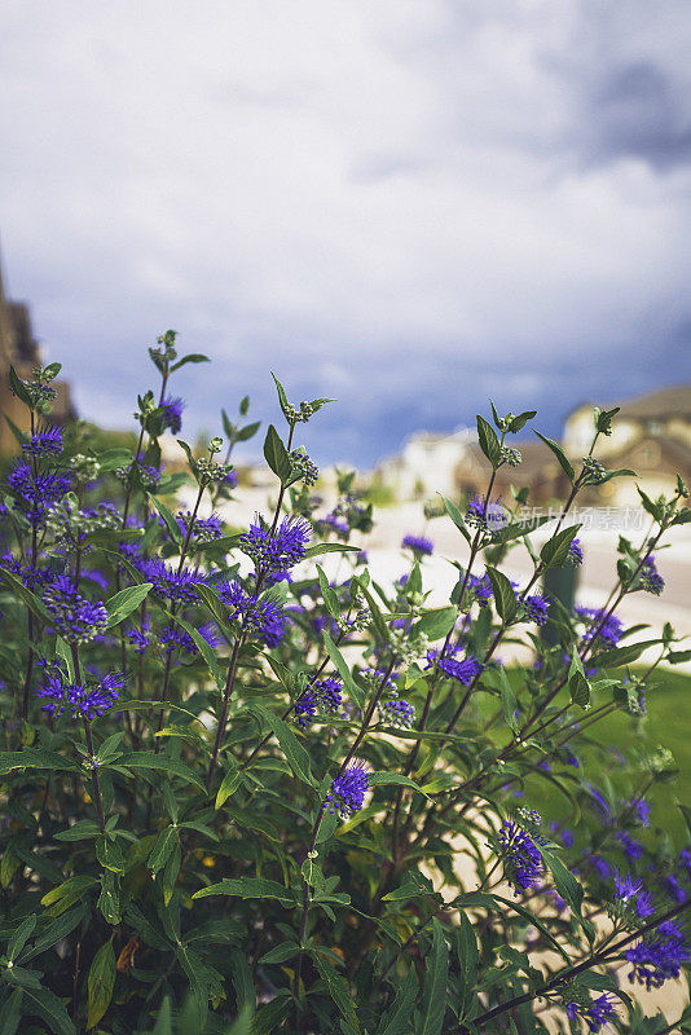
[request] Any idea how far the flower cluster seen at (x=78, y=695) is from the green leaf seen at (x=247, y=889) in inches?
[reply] about 5.6 inches
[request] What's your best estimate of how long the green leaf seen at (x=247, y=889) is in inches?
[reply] about 2.1 inches
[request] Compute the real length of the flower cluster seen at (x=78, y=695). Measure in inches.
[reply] about 1.9 inches
